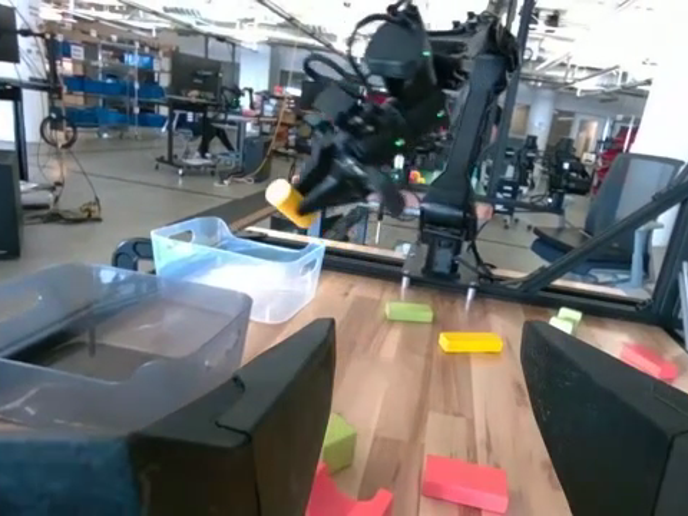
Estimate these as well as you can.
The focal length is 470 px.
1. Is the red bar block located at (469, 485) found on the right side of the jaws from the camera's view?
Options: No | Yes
Yes
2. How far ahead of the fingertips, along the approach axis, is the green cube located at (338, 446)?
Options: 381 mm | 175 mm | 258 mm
175 mm
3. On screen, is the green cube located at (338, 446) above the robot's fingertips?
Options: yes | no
no
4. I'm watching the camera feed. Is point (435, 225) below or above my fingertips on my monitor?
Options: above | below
above
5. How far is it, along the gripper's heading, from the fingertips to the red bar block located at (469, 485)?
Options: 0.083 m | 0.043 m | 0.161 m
0.161 m
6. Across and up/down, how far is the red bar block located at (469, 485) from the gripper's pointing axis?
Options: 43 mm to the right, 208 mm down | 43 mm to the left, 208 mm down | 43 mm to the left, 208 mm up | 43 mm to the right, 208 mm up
43 mm to the right, 208 mm down
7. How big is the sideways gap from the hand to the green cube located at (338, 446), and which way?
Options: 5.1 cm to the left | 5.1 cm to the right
5.1 cm to the left
